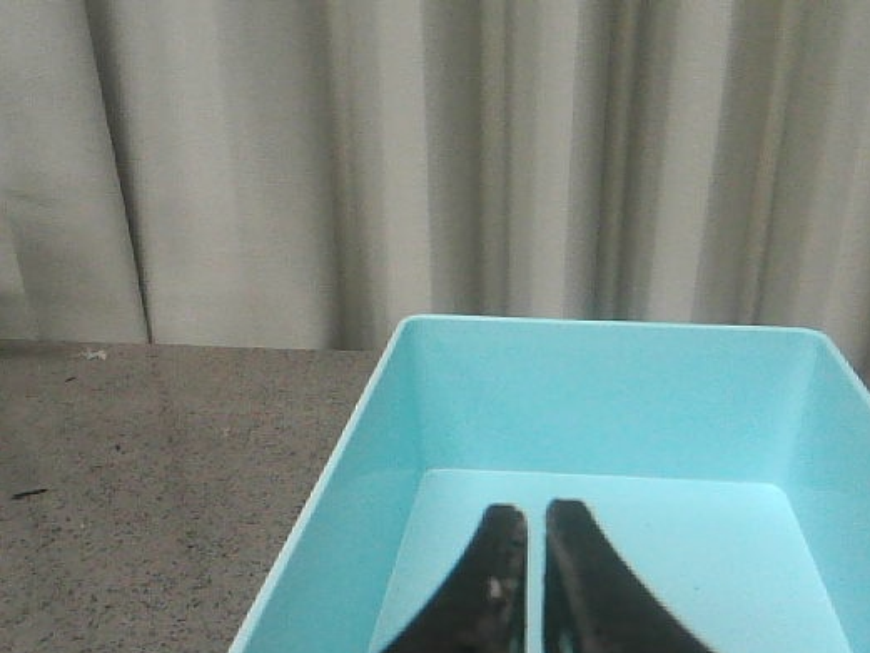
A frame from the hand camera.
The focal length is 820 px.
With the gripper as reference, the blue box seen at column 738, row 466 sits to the right.
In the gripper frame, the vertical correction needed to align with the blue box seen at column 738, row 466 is 6 inches down.
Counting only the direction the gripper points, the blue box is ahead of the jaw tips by 13 inches.
